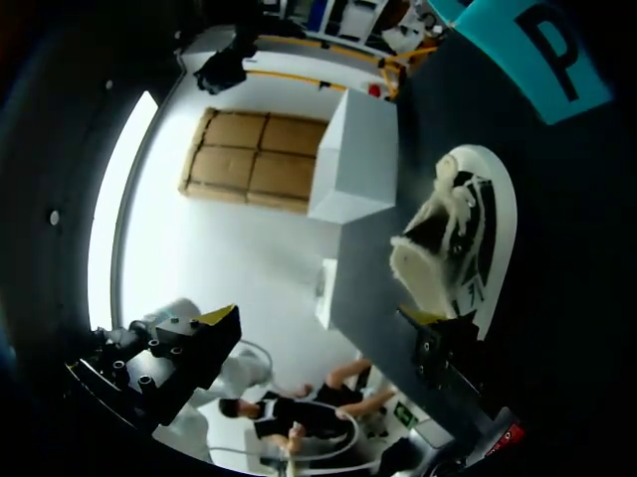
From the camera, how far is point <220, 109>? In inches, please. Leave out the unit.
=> 58.1
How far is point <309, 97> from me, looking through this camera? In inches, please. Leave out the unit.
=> 66.5
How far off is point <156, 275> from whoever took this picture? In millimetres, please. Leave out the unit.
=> 1324
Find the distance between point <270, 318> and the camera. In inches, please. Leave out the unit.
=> 59.6
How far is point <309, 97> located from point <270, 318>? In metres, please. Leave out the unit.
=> 1.971
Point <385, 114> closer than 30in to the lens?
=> Yes
